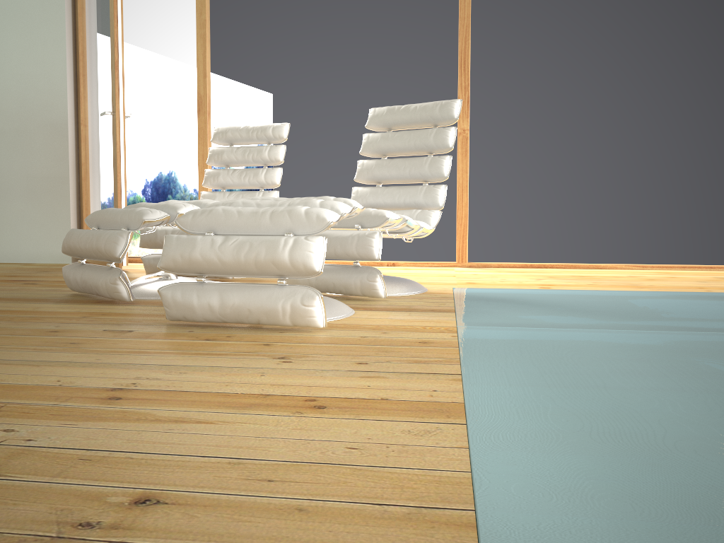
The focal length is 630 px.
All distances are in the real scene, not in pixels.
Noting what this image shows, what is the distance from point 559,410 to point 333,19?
3.82 m

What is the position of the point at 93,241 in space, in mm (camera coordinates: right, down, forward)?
(-1118, -47, 2610)

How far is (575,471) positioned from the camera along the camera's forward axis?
90cm

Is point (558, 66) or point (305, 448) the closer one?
point (305, 448)

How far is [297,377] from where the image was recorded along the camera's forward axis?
142cm

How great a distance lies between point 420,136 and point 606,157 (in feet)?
5.49

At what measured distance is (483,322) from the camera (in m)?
2.16

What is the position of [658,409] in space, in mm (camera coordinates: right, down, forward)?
(562, 298, 1188)

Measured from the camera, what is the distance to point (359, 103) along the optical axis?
14.6 feet

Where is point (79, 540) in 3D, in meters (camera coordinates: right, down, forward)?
(-0.32, 0.33, 0.71)

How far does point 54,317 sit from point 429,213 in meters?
1.71

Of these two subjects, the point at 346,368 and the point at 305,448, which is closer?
the point at 305,448

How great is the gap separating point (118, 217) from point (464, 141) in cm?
247

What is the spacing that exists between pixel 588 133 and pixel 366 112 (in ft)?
5.00

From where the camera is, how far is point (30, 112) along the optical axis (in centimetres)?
460

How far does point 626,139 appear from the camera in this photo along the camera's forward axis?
4.22m

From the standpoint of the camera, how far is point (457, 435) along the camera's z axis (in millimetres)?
1050

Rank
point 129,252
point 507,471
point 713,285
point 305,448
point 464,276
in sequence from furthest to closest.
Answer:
point 129,252 > point 464,276 > point 713,285 > point 305,448 > point 507,471

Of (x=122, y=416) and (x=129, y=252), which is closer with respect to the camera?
(x=122, y=416)

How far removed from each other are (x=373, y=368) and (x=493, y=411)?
401 mm

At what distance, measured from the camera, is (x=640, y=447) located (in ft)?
3.26

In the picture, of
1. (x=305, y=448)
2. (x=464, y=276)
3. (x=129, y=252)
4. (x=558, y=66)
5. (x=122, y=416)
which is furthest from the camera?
(x=129, y=252)

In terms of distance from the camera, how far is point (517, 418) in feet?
3.72
